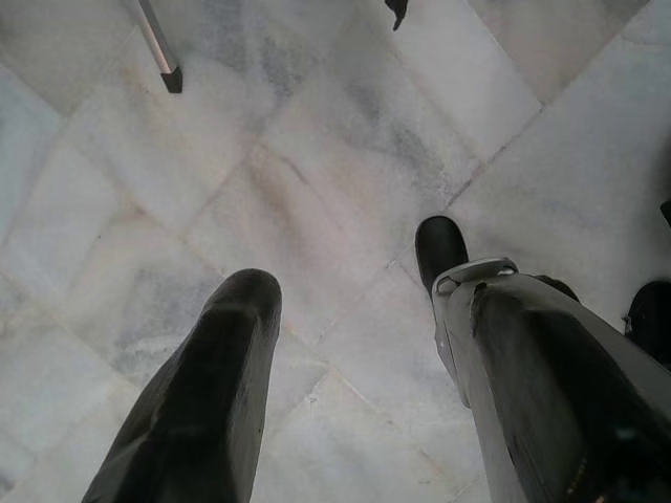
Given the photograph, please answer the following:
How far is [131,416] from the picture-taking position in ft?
0.204

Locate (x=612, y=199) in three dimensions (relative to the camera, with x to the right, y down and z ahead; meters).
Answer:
(0.387, -0.079, 0.599)

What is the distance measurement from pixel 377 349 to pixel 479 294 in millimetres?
583

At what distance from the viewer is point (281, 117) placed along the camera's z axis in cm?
64.2

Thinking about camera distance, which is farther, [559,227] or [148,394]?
[559,227]

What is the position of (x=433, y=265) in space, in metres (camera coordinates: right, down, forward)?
(0.134, 0.016, 0.614)

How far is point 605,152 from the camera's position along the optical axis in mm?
594

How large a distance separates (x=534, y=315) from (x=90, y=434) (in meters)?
0.872

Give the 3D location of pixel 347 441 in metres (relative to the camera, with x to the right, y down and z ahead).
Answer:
(0.010, 0.303, 0.685)

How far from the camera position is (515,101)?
602mm

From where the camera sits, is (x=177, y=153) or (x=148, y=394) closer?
(x=148, y=394)

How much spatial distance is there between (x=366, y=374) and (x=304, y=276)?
18.3 centimetres

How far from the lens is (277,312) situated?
0.337ft

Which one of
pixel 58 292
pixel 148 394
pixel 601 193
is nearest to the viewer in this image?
pixel 148 394

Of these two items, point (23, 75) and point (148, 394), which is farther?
point (23, 75)

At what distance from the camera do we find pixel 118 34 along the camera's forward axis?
658 millimetres

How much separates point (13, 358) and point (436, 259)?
2.469 ft

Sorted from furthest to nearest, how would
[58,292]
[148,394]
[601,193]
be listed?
1. [58,292]
2. [601,193]
3. [148,394]

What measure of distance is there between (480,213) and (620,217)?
19.5 cm

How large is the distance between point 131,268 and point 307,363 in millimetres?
330

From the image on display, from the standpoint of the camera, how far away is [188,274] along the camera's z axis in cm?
68.4

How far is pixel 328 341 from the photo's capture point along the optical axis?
2.197 feet

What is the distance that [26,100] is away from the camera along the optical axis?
0.689 meters
